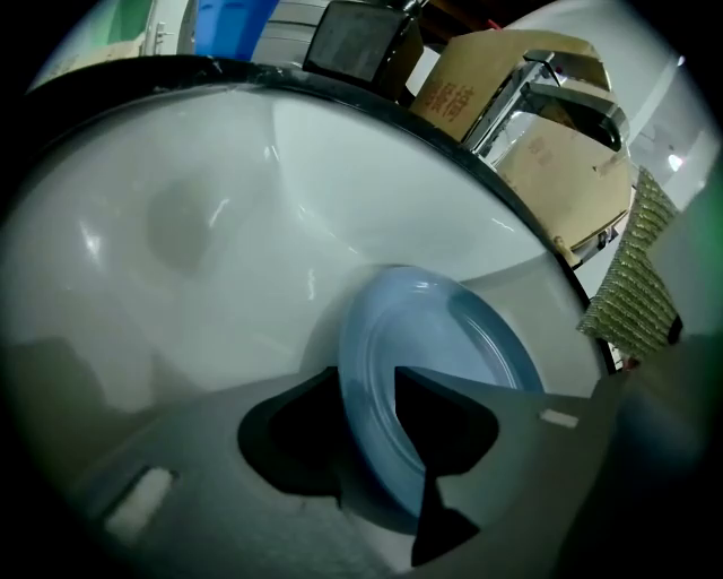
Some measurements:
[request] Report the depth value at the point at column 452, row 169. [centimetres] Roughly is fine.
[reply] 13 cm
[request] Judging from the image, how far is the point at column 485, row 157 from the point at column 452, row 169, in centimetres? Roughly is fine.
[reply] 7 cm
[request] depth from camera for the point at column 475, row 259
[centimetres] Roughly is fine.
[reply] 20 cm
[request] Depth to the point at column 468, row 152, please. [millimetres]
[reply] 112 mm
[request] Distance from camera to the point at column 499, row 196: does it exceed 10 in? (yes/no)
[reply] no
